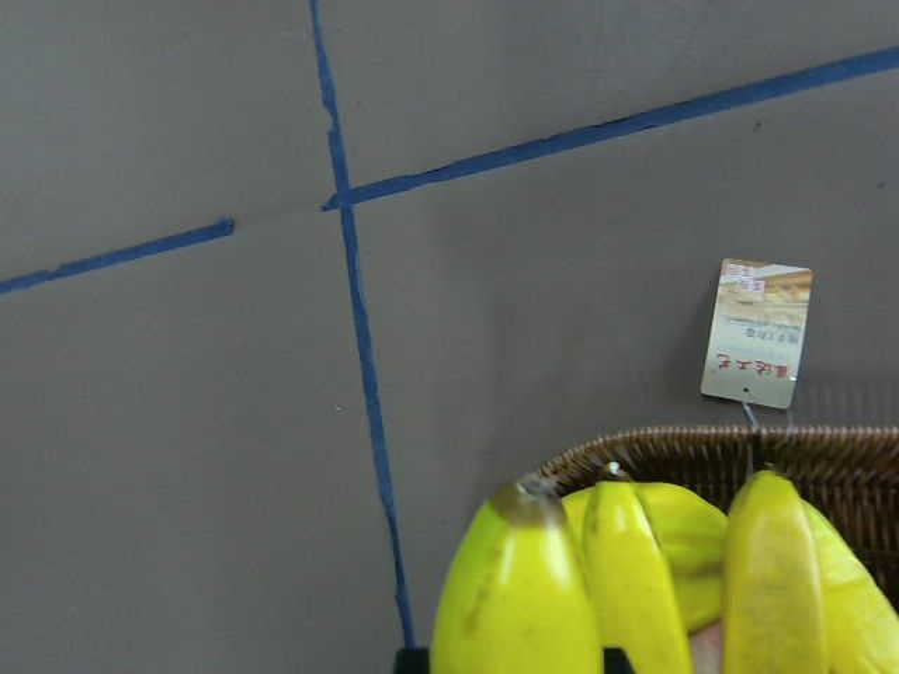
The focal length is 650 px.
> I'd like the real length of the paper tag, please.
Options: 2 cm | 7 cm | 3 cm | 5 cm
7 cm
> From this vantage point, how far off is the paper tag?
Options: 17 cm | 9 cm | 33 cm | 4 cm
33 cm
